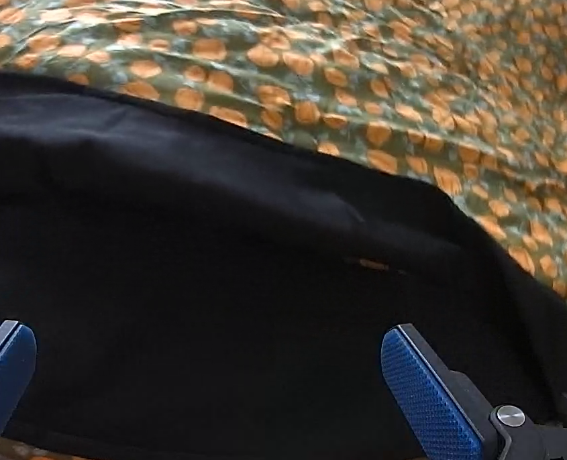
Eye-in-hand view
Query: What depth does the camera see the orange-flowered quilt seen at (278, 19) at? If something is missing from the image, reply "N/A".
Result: 65.7 cm.
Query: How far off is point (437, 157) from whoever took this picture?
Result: 57.4 cm.
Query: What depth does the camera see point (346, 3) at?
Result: 83.7 cm.
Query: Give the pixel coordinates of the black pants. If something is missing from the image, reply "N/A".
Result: (143, 260)
